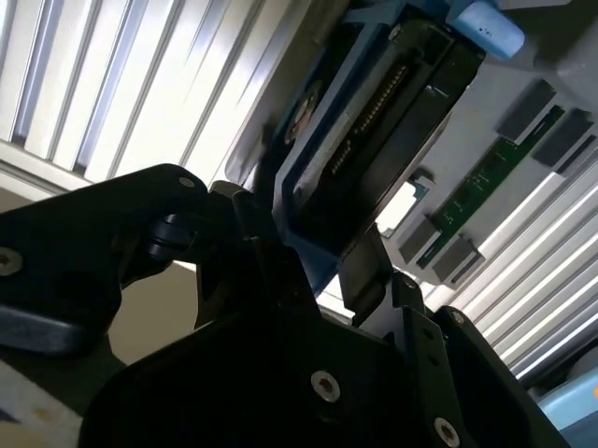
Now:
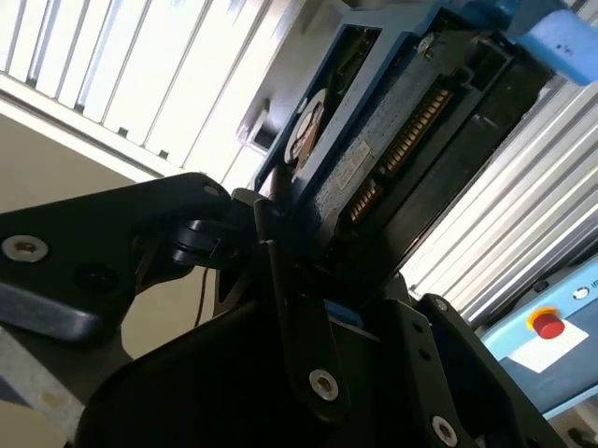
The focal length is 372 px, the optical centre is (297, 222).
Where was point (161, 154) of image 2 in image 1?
hidden
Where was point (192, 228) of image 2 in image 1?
moved
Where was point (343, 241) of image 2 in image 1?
moved
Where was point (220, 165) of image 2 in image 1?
hidden
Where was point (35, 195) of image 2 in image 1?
out of view
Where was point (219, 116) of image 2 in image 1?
[202, 148]
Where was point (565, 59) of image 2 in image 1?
moved
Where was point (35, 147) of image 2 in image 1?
out of view
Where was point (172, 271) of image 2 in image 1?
on the gripper
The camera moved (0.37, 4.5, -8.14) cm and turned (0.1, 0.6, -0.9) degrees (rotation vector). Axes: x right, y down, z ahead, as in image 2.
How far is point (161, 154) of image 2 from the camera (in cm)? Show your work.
In image 1: hidden, so can't triangulate
Depth by eye ≈ 35.9 cm
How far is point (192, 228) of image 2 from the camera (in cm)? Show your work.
In image 1: it moved, so can't triangulate
Depth by eye ≈ 10.2 cm
